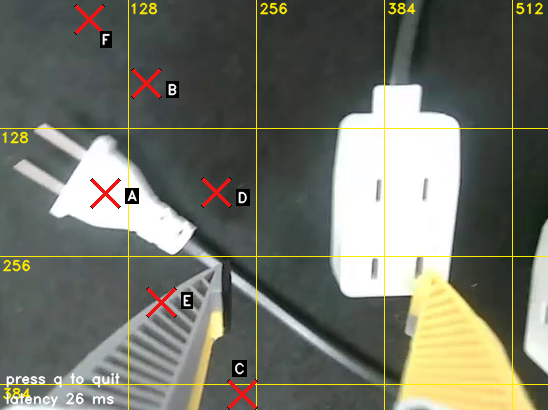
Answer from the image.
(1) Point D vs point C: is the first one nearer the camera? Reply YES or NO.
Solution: YES
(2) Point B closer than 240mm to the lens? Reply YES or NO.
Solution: YES
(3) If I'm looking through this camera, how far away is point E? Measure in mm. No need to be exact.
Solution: 105
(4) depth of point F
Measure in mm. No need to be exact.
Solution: 118
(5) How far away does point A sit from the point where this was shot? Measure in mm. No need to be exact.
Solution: 124
